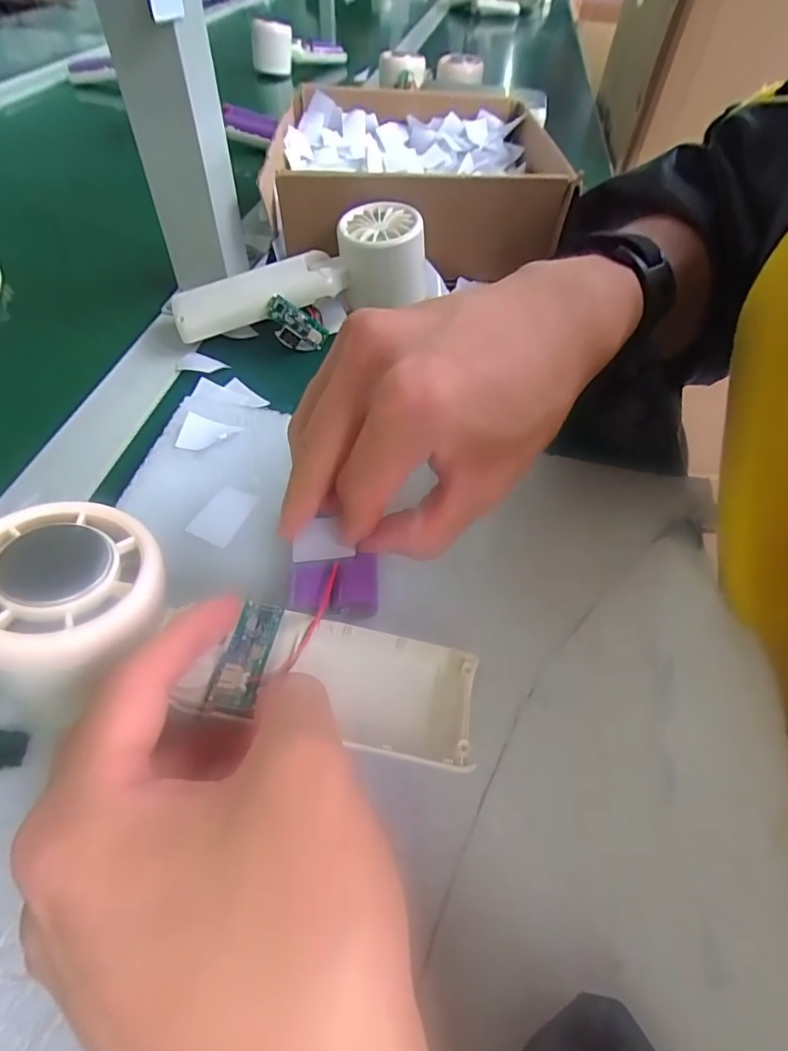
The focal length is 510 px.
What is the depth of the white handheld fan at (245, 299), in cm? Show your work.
Opposite edges: (171, 297), (424, 253)
Actual size ~ 16.8 cm
Size in pixels = sqrt((424 - 171)**2 + (297 - 253)**2) = 257 px
Distance = focal length * actual size / size in pixels = 510 * 16.8 / 257 = 33.3 cm
